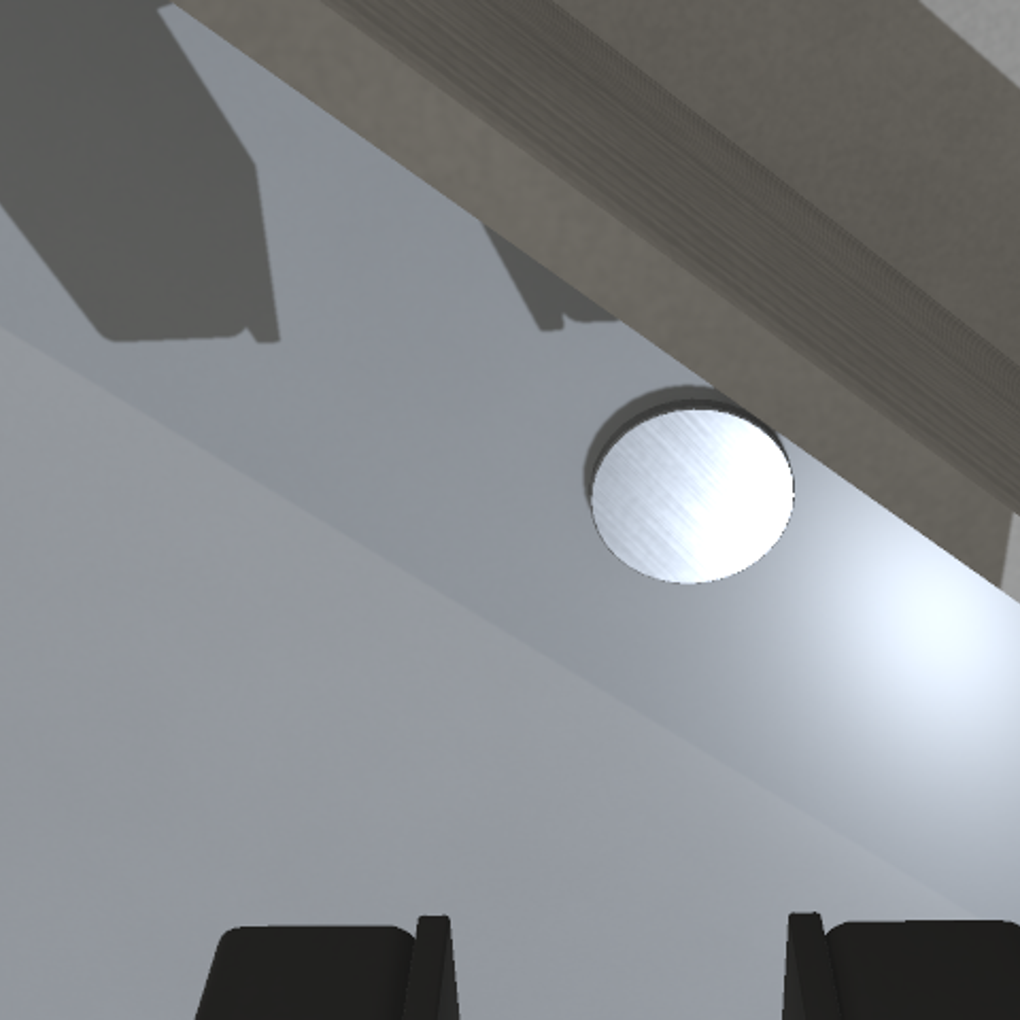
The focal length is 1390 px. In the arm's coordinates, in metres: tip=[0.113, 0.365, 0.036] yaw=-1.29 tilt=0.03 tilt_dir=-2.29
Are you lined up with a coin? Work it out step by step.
Coin: pixel (691, 491)
Spot straight below the gripper: (604, 595)
Gap right in the image ~ 0.008 m
Gap up in the image ~ 0.013 m
Image right, in the arm's axes = (cos(yaw), sin(yaw)) = (cos(-1.29), sin(-1.29)) = (0.277, -0.961)
Image up, in the arm's axes = (-sin(yaw), cos(yaw)) = (0.961, 0.277)
Move = gap right * image right + gap up * image up = 0.008 * (0.277, -0.961) + 0.013 * (0.961, 0.277) = (0.015, -0.004) m
Goal = tip + move = (0.113, 0.365) + (0.015, -0.004) = (0.128, 0.361) m
Distance to move = sqrt(0.015**2 + (-0.004)**2) = 0.016 m
Lined up (within 0.02 m)? 0.016 < 0.02, so yes
